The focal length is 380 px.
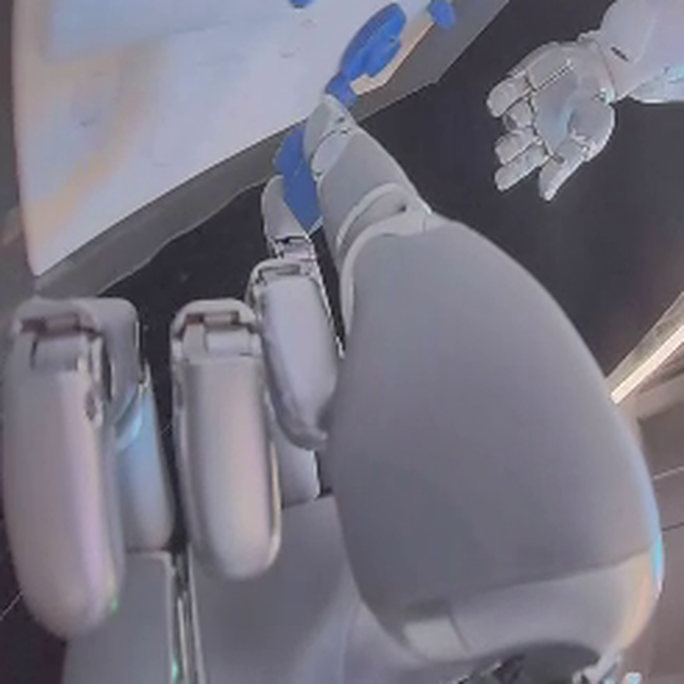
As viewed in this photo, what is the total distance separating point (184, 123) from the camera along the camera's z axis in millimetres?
161

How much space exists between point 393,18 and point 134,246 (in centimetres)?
22.2

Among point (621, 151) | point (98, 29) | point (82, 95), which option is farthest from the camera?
point (621, 151)

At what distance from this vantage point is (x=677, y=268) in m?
0.93

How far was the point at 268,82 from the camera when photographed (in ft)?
0.63

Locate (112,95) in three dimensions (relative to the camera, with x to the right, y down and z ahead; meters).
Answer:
(-0.083, -0.066, 0.107)

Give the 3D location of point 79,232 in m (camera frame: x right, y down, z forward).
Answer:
(-0.128, -0.037, 0.154)

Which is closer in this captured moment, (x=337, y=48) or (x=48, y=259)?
(x=48, y=259)

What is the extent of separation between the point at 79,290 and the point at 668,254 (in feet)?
4.72

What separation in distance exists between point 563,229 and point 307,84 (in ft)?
3.36

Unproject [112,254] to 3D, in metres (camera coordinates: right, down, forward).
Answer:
(-0.146, -0.039, 0.210)

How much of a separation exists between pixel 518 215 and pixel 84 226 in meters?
1.10

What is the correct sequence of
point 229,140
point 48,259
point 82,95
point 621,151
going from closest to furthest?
point 82,95
point 48,259
point 229,140
point 621,151

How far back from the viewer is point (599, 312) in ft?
3.42

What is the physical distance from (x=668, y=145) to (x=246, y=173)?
1.24m

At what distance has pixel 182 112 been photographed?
15.1cm

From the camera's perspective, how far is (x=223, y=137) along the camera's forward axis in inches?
8.09

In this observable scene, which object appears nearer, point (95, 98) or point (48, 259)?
point (95, 98)

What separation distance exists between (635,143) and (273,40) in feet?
3.88

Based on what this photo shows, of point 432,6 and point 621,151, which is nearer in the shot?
point 432,6

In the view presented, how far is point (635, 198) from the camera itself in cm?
88.9

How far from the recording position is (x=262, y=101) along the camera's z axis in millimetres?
206

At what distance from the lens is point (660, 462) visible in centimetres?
207.2
